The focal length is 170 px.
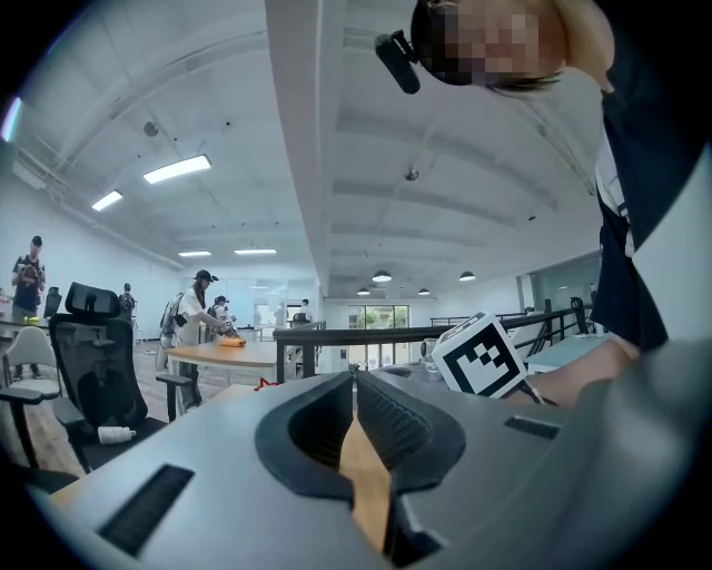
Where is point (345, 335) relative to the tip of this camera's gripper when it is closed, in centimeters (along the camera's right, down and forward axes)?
(-6.4, 20.5, 74.2)

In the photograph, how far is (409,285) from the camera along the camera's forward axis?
6.778 metres

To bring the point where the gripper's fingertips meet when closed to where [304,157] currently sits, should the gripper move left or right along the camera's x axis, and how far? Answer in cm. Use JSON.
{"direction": "left", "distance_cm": 38.7}

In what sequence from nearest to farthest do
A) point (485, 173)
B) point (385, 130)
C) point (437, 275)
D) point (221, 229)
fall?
point (385, 130) → point (485, 173) → point (221, 229) → point (437, 275)

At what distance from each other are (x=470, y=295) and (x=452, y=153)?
5999mm

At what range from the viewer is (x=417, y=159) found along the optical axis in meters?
2.534

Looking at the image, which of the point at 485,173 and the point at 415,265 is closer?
the point at 485,173

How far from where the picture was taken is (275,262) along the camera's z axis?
18.628 ft

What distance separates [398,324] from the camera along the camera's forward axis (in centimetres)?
644.4

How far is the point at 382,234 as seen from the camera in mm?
5030

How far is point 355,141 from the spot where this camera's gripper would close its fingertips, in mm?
3251

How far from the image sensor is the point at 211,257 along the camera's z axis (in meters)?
5.195

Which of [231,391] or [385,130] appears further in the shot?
[385,130]

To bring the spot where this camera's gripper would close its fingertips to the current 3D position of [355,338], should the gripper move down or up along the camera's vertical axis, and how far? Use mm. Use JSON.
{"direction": "down", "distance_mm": 225}

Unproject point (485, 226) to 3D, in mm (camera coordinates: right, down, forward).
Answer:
(4168, -1924, 4459)

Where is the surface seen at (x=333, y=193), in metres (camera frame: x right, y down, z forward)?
(-0.507, -2.058, 3.413)

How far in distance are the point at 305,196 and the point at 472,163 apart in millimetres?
3028

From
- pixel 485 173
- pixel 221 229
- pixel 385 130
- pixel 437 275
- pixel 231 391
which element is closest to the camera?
pixel 231 391

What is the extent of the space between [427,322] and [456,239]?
11.699ft

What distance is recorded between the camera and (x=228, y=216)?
3.783 meters

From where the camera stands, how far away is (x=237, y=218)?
4029mm

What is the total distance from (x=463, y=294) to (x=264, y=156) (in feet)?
26.824

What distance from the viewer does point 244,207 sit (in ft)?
11.901

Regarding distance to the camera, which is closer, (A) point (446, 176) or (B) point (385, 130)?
(B) point (385, 130)

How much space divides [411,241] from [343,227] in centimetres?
225.5

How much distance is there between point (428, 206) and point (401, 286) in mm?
3539

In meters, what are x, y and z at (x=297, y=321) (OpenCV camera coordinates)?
(-1.292, 0.775, 3.551)
